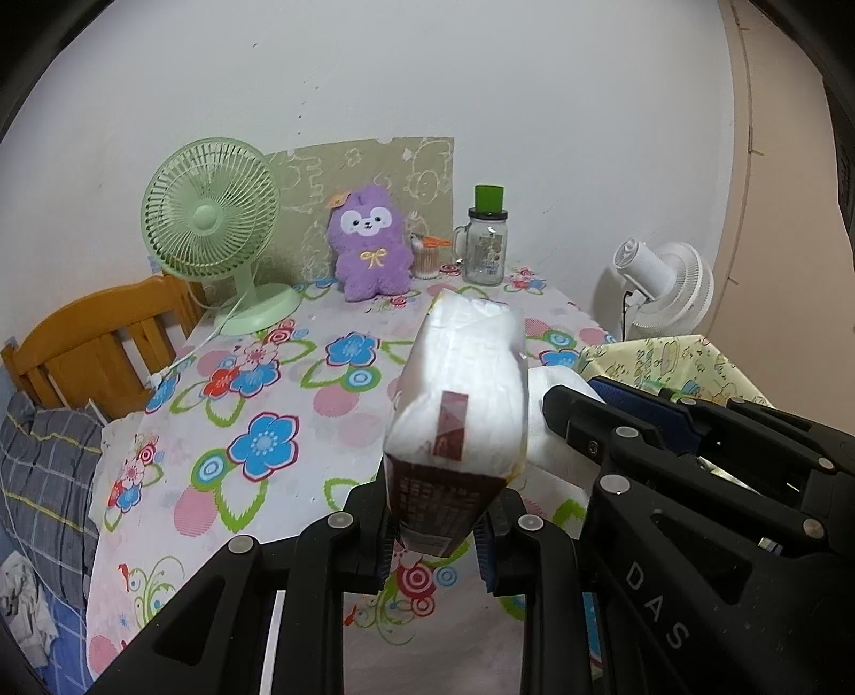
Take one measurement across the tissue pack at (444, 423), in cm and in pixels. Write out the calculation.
True span ≈ 2.4 cm
Opposite edges: (394, 411), (526, 444)
Span in pixels = √((526 − 394)² + (444 − 411)²) = 136 px
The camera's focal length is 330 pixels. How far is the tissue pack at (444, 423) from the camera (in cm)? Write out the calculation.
Distance from the camera = focal length × true span / span in pixels = 330 × 2.4 / 136 = 5.8 cm
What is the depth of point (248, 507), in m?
0.246
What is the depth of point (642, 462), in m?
0.067
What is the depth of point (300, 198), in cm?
54.1
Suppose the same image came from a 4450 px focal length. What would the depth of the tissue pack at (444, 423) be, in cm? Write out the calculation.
Distance from the camera = focal length × true span / span in pixels = 4450 × 2.4 / 136 = 78.5 cm
